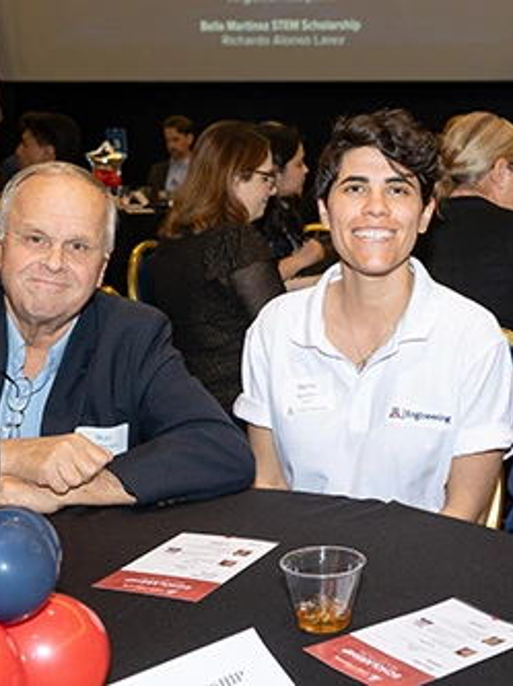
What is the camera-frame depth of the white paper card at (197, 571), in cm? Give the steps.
Opposite edges: (93, 587), (277, 545)
Real size across the view ≈ 28.7 cm
Size in pixels = √((277 − 93)² + (587 − 545)²) = 189 px
Focal length ≈ 1120 px
Distance = focal length × real size ÷ size in pixels = 1120 × 28.7 ÷ 189 = 170.1 cm
